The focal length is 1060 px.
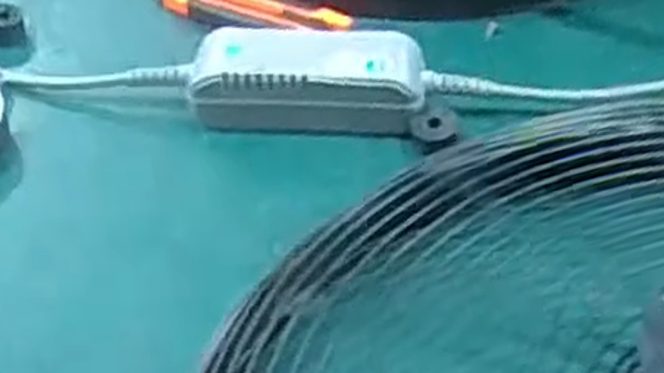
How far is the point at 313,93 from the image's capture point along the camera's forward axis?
0.55m

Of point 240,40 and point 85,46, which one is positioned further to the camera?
point 85,46

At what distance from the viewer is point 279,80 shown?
0.55m

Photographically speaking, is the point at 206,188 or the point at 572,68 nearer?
the point at 206,188

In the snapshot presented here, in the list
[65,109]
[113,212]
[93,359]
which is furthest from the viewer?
[65,109]

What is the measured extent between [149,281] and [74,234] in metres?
0.05

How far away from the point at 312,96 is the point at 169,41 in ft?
0.43

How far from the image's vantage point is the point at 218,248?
0.50 m

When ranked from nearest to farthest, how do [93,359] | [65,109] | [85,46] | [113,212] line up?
1. [93,359]
2. [113,212]
3. [65,109]
4. [85,46]

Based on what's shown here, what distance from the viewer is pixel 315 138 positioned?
0.56 meters

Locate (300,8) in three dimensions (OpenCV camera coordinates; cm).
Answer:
(-1.9, -10.6, 63.0)

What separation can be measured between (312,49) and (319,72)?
0.01 metres

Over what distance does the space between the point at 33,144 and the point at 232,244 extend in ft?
0.45

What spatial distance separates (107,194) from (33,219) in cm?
3.9

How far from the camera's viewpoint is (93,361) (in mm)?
463

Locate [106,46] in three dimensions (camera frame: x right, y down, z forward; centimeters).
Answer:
(-13.7, -8.5, 64.5)

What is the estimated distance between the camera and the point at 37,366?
462 millimetres

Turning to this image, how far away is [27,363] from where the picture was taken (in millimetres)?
463

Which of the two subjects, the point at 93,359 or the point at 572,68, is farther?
the point at 572,68

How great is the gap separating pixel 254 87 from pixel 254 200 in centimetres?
6.7

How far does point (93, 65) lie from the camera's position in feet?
2.08

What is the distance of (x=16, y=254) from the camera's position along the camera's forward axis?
0.51 m

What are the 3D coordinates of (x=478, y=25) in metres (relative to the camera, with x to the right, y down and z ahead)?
(0.089, -0.097, 0.644)
